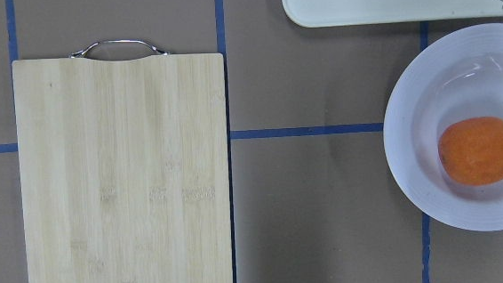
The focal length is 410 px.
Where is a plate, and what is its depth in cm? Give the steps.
Pixel: (471, 74)
Endpoints: (455, 32), (455, 226)
Span in the image = 226 - 32 = 194 px
Real span ~ 22.5 cm
Distance = focal length * real span / span in the image = 410 * 22.5 / 194 = 47.6 cm
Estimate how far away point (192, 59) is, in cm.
47.9
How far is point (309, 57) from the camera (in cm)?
48.8
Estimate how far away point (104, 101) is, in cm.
48.0
